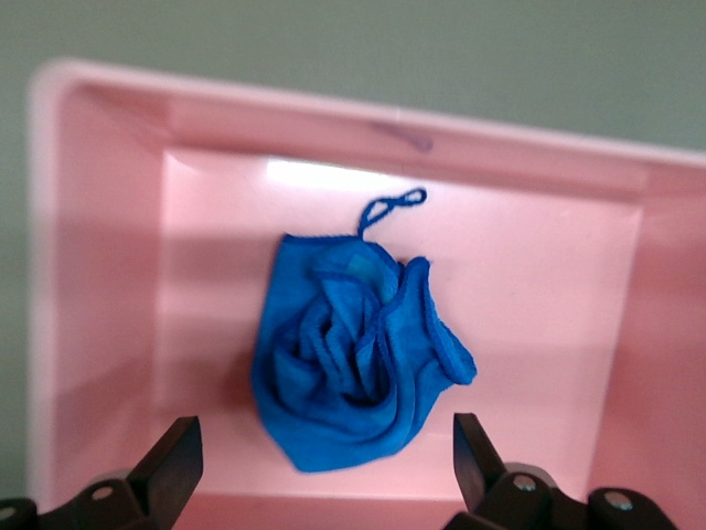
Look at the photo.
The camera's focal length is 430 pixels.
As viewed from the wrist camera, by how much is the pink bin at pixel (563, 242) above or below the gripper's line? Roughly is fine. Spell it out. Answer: Up six centimetres.
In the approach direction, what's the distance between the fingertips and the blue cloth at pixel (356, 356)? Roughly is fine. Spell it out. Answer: Seven centimetres.
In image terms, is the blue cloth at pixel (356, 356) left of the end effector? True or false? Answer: False.
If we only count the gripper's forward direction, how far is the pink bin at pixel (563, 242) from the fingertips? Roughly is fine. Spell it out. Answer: Twelve centimetres.
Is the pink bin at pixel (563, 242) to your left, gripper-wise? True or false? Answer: False.
